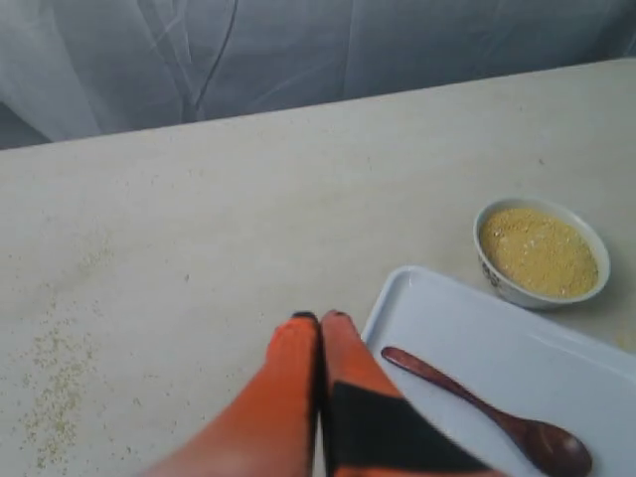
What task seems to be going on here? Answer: It looks like a task of scooping grains with a spoon.
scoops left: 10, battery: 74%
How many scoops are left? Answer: 10 scoops
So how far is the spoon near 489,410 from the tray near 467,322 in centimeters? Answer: 8.5
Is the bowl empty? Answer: No, it isn't.
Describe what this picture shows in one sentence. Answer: A gripper with orange-red fingers is over a pale table that holds a white tray with a dark reddish-brown spoon on it, a white bowl of yellowish grains, and some scattered grains on the left.
